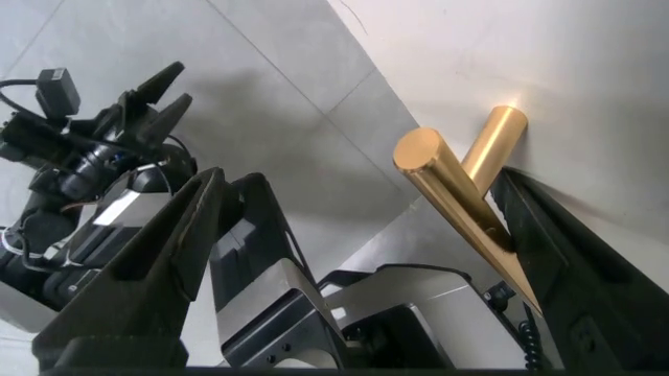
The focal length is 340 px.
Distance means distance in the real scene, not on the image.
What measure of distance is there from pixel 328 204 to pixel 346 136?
0.576 feet

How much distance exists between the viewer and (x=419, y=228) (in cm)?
88.7

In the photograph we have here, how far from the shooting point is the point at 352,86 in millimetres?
590

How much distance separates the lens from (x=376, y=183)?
29.90 inches

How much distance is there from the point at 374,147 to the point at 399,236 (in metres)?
0.30

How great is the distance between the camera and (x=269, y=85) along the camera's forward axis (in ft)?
1.82

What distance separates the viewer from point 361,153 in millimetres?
694

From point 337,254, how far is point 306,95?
45.5 cm

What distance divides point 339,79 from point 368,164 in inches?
8.05

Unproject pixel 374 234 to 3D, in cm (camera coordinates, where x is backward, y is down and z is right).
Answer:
(-87.2, 12.2, 10.2)

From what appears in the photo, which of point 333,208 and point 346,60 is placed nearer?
point 346,60

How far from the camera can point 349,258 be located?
91.4 centimetres

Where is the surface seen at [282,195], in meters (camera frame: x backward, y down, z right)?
(-0.714, 0.019, -0.108)

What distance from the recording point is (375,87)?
60.1 centimetres

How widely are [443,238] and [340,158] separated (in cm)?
36.0

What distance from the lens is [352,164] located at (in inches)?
27.85

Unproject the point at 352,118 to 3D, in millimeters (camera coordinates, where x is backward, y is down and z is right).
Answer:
(-634, -126, 33)

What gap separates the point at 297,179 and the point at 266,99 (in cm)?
18.4

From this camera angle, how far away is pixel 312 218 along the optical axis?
77.9cm
